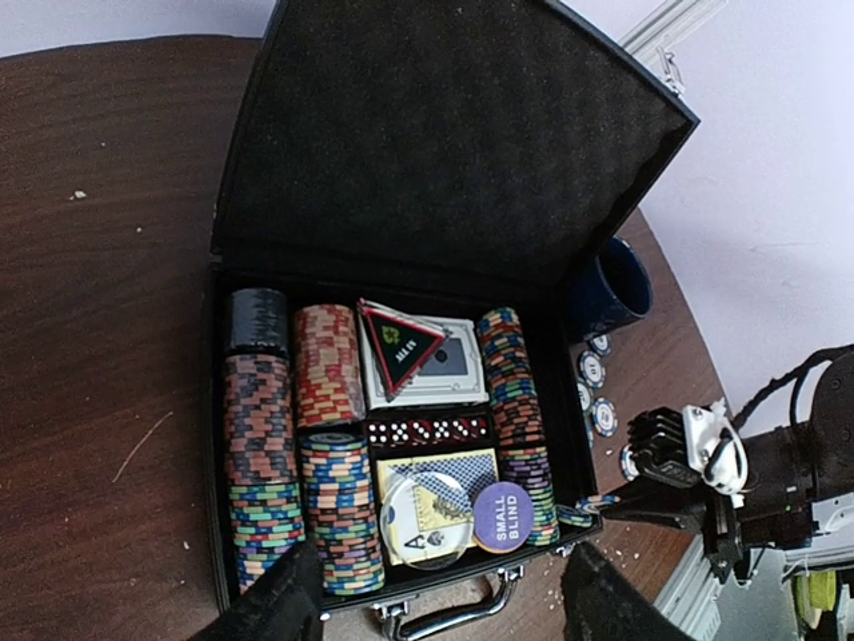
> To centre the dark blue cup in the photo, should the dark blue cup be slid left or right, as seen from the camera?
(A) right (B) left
B
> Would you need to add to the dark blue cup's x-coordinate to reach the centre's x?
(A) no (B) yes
A
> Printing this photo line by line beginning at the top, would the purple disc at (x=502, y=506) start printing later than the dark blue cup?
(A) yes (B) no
A
